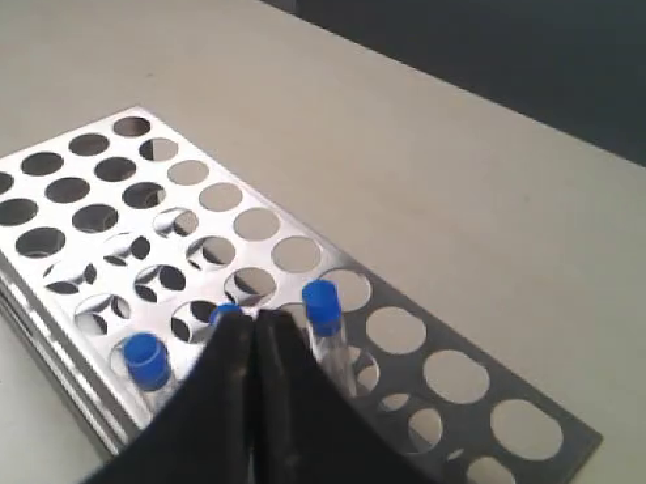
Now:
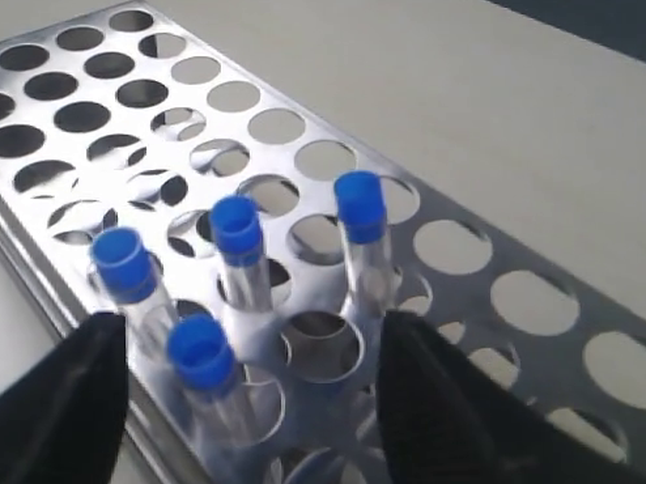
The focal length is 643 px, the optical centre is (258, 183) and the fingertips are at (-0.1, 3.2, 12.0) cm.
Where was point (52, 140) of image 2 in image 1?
[72, 241]
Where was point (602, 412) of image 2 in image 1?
[501, 462]
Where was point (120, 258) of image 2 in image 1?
[146, 359]
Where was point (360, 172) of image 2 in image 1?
[322, 280]
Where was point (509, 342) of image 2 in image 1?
[435, 408]
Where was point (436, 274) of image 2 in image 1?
[382, 353]
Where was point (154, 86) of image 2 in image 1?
[154, 188]
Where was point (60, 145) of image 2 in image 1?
[79, 246]
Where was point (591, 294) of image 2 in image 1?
[499, 369]
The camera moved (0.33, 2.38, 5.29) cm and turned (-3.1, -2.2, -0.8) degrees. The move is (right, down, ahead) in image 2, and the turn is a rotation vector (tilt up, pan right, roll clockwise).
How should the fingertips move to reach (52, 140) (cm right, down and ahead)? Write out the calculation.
Same point in image 1: (72, 241)
Lens distortion: small
Corrected for the turn = (72, 241) rotated by (3.1, 2.2, 0.8) degrees = (99, 203)
Disparity in y = 203 − 140 = 63 px
Pixels from centre = 203 − 183 = 20 px
Depth = (focal length × move down − pixels from centre × move ahead) / disparity = (643 × 2.38 − 20 × 5.29) / 63 = (1530.34 − 105.8) / 63 = 1424.54 / 63 = 22.6 cm
Right of the camera = (x − centre x) × depth / focal length = (52 − 258) × 22.6 / 643 = -7.2 cm
Down from the camera = (y − centre y) × depth / focal length = (140 − 183) × 22.6 / 643 = -1.5 cm
From the fingertips = (right, down, depth) − fingertips = (-7.2, -1.5, 22.6) − (-0.1, 3.2, 12.0) = (-7.1, -4.7, 10.6) cm
Between the fingers? no
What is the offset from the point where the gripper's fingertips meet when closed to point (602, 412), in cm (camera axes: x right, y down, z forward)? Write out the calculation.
Same point in image 1: (501, 462)
Lens distortion: small
Corrected for the turn = (501, 462) rotated by (3.1, 2.2, 0.8) degrees = (520, 429)
Disparity in x = 520 − 602 = -82 px
Pixels from centre = 520 − 258 = 262 px
Depth = (focal length × move right − pixels from centre × move ahead) / disparity = (643 × 0.33 − 262 × 5.29) / (-82) = (212.19 − 1385.98) / (-82) = -1173.79 / (-82) = 14.3 cm
Right of the camera = (x − centre x) × depth / focal length = (602 − 258) × 14.3 / 643 = 7.7 cm
Down from the camera = (y − centre y) × depth / focal length = (412 − 183) × 14.3 / 643 = 5.1 cm
From the fingertips = (right, down, depth) − fingertips = (7.7, 5.1, 14.3) − (-0.1, 3.2, 12.0) = (7.8, 1.9, 2.3) cm
Between the fingers? no
